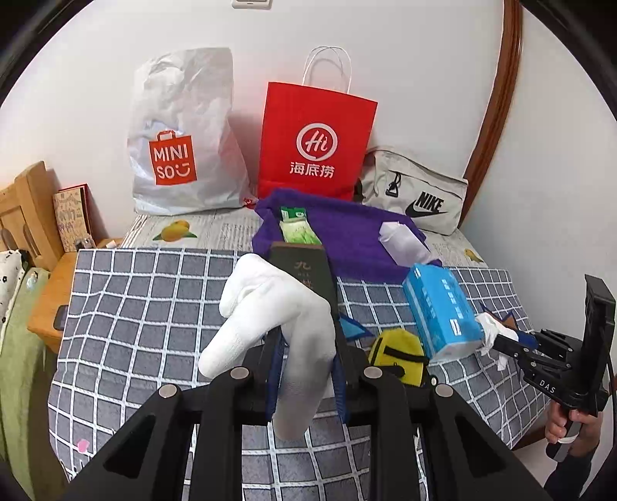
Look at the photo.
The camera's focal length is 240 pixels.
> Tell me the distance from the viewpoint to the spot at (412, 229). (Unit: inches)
About 19.6 in.
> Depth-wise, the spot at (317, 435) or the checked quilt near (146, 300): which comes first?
The spot at (317, 435).
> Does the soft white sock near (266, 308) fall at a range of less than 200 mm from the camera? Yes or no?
Yes.
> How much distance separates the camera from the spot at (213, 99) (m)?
About 0.292 m.
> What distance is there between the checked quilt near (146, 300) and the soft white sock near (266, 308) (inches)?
About 10.9 in.
